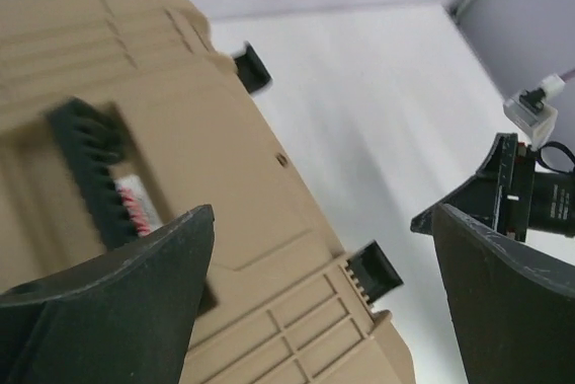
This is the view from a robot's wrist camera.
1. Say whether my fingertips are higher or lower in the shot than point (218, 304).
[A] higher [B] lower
A
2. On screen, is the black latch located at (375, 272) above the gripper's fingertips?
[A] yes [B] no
B
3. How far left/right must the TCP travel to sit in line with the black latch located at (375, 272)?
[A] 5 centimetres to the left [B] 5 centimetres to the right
B
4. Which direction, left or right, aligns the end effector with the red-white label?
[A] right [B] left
B
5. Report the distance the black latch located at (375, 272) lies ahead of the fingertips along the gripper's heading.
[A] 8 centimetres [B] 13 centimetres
A
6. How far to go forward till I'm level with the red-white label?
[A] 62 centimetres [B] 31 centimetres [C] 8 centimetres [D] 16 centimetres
C
